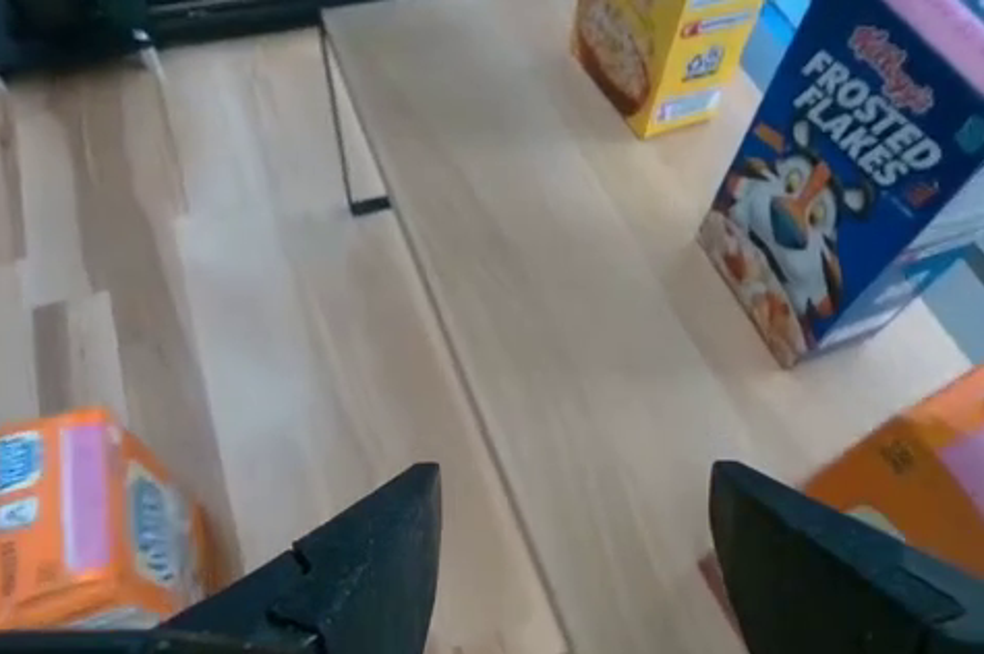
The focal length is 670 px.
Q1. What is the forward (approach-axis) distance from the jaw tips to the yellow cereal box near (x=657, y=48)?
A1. Around 212 mm to go.

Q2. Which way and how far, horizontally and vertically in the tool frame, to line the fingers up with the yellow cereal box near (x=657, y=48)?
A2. The gripper should go 46 mm to the right and 84 mm up.

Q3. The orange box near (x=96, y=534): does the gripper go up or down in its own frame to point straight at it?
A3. To aim directly at the orange box near (x=96, y=534), the end effector must shift, in its own frame, down.

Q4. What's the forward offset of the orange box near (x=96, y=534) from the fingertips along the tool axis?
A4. Roughly 98 mm ahead of the tips.

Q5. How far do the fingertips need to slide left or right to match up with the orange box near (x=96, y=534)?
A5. That's 156 mm to the left.

